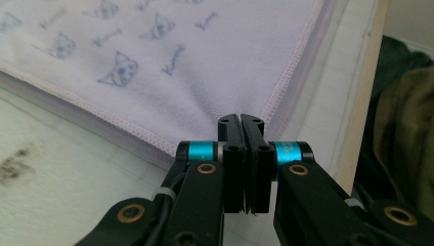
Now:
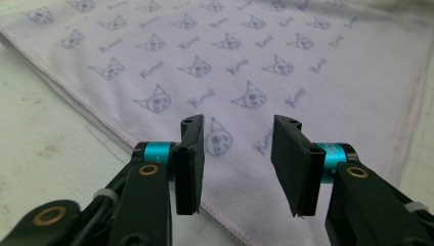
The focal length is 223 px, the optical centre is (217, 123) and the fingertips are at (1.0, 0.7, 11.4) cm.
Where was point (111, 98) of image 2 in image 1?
[8, 50]
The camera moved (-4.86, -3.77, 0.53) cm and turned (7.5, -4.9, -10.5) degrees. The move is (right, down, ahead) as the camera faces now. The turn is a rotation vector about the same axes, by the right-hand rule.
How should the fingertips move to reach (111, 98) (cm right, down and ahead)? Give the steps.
Same point in image 1: (8, 50)
Lens distortion: small
Without the rotation = (8, 50) rotated by (-7.5, 4.9, 10.5) degrees = (61, 54)
Disparity in x = 61 - 111 = -50 px
Pixels from centre = 61 - 217 = -156 px
Depth = (focal length * move right - pixels from centre * move ahead) / disparity = (223 * (-4.86) - (-156) * 0.53) / (-50) = (-1083.78 - (-82.68)) / (-50) = -1001.1 / (-50) = 20.0 cm
Right of the camera = (x - centre x) * depth / focal length = (111 - 217) * 20.0 / 223 = -9.5 cm
Down from the camera = (y - centre y) * depth / focal length = (98 - 123) * 20.0 / 223 = -2.2 cm
From the fingertips = (right, down, depth) - fingertips = (-9.5, -2.2, 20.0) - (1.0, 0.7, 11.4) = (-10.5, -2.9, 8.6) cm
Between the fingers? no
